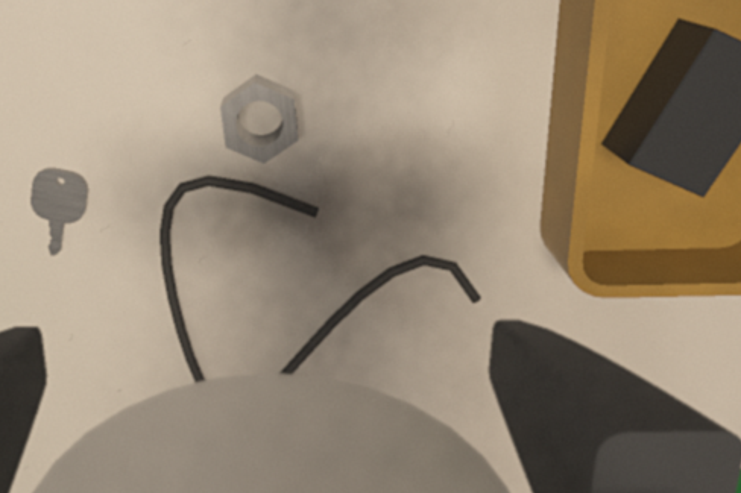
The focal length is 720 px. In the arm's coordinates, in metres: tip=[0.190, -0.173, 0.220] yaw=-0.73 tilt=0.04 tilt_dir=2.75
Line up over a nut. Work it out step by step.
Nut: pixel (248, 138)
Going straight down, the gripper lands at: (277, 121)
Error right in the picture ≈ -0.012 m
Error up in the picture ≈ -0.006 m
Picture right, in the arm's axes = (cos(yaw), sin(yaw)) = (cos(-0.73), sin(-0.73)) = (0.745, -0.667)
Picture up, in the arm's axes = (-sin(yaw), cos(yaw)) = (0.667, 0.745)
Move = error right * picture right + error up * picture up = -0.012 * (0.745, -0.667) + (-0.006) * (0.667, 0.745) = (-0.013, 0.004) m
Target = tip + move = (0.190, -0.173) + (-0.013, 0.004) = (0.177, -0.169) m
Length of the move = sqrt((-0.013)^2 + 0.004^2) = 0.014 m
Lined up before moving (within 0.02 m)? 0.014 < 0.02, so yes
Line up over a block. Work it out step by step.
Block: pixel (687, 108)
Going straight down, the gripper lands at: (277, 121)
Error right in the picture ≈ 0.164 m
Error up in the picture ≈ 0.014 m
Picture right, in the arm's axes = (cos(yaw), sin(yaw)) = (cos(-0.73), sin(-0.73)) = (0.745, -0.667)
Picture up, in the arm's axes = (-sin(yaw), cos(yaw)) = (0.667, 0.745)
Move = error right * picture right + error up * picture up = 0.164 * (0.745, -0.667) + 0.014 * (0.667, 0.745) = (0.132, -0.099) m
Target = tip + move = (0.190, -0.173) + (0.132, -0.099) = (0.322, -0.272) m
Length of the move = sqrt(0.132^2 + (-0.099)^2) = 0.165 m
Lined up before moving (within 0.02 m)? 0.165 >= 0.02, so no
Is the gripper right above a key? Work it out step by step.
Key: pixel (58, 200)
Going straight down, the gripper lands at: (277, 121)
Error right in the picture ≈ -0.103 m
Error up in the picture ≈ -0.039 m
Picture right, in the arm's axes = (cos(yaw), sin(yaw)) = (cos(-0.73), sin(-0.73)) = (0.745, -0.667)
Picture up, in the arm's axes = (-sin(yaw), cos(yaw)) = (0.667, 0.745)
Move = error right * picture right + error up * picture up = -0.103 * (0.745, -0.667) + (-0.039) * (0.667, 0.745) = (-0.103, 0.040) m
Target = tip + move = (0.190, -0.173) + (-0.103, 0.040) = (0.087, -0.133) m
Length of the move = sqrt((-0.103)^2 + 0.040^2) = 0.110 m
Lined up (within 0.02 m)? 0.110 >= 0.02, so no
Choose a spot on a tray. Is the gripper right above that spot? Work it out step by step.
Tray: pixel (626, 202)
Going straight down, the gripper lands at: (277, 121)
Error right in the picture ≈ 0.162 m
Error up in the picture ≈ -0.039 m
Picture right, in the arm's axes = (cos(yaw), sin(yaw)) = (cos(-0.73), sin(-0.73)) = (0.745, -0.667)
Picture up, in the arm's axes = (-sin(yaw), cos(yaw)) = (0.667, 0.745)
Move = error right * picture right + error up * picture up = 0.162 * (0.745, -0.667) + (-0.039) * (0.667, 0.745) = (0.095, -0.137) m
Target = tip + move = (0.190, -0.173) + (0.095, -0.137) = (0.285, -0.310) m
Length of the move = sqrt(0.095^2 + (-0.137)^2) = 0.167 m
Lined up (within 0.02 m)? 0.167 >= 0.02, so no
